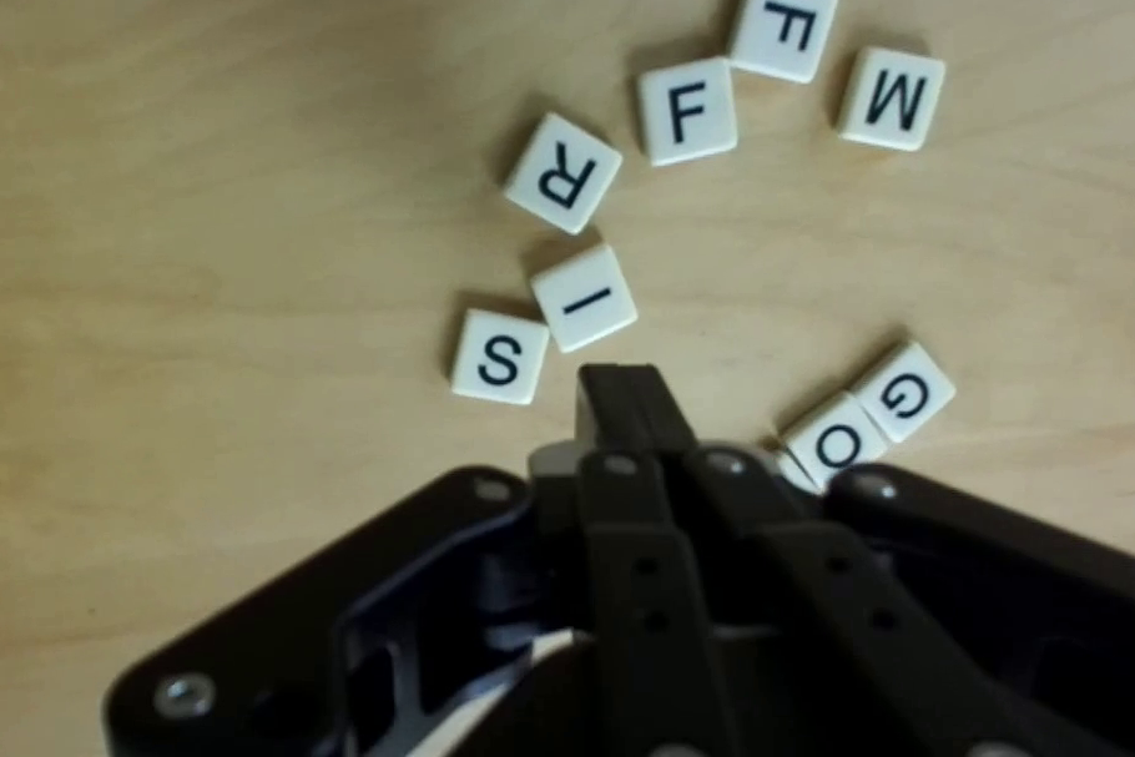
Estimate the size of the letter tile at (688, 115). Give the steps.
True span ≈ 1.9 cm
Edge pixels: (678, 63), (697, 157)
Span in pixels = √((697 - 678)² + (157 - 63)²) = 96 px
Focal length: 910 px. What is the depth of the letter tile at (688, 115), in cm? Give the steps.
Depth = focal length · true span / span in pixels = 910 · 1.9 / 96 = 18.0 cm
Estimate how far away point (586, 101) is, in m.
0.185
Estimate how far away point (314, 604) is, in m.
0.098
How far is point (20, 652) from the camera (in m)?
0.206
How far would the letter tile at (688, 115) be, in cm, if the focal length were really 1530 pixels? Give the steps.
Depth = focal length · true span / span in pixels = 1530 · 1.9 / 96 = 30.3 cm
